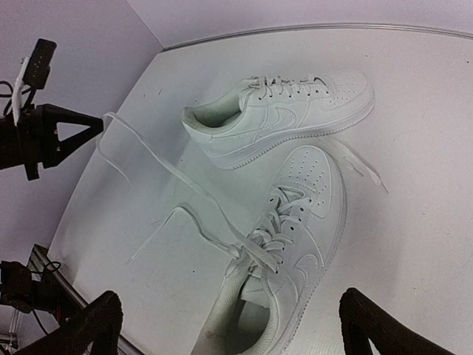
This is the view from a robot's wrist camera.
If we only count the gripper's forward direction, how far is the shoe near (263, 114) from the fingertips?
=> About 0.255 m.
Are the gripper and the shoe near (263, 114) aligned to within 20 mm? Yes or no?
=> No.
